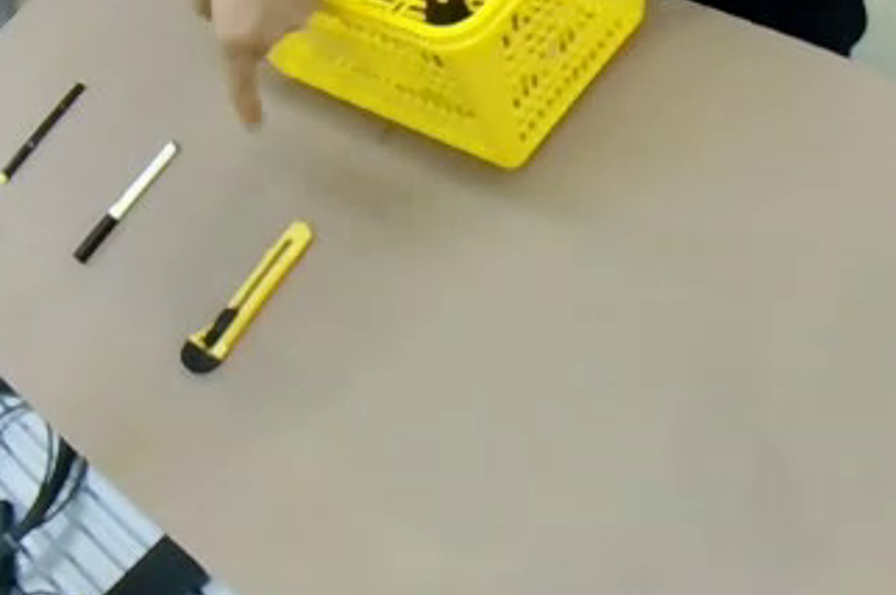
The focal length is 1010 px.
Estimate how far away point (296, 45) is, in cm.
76.8
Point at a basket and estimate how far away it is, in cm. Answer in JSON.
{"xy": [521, 43], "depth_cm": 64.6}
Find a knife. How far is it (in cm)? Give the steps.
Location: (246, 298)
Opposite edges: (188, 371), (311, 231)
Span in the image = √((311 - 188)² + (371 - 231)²) = 186 px
Real span ≈ 14.5 cm
Depth = focal length · real span / span in the image = 1010 · 14.5 / 186 = 78.7 cm
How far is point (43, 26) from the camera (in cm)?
100.7
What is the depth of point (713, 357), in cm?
66.9
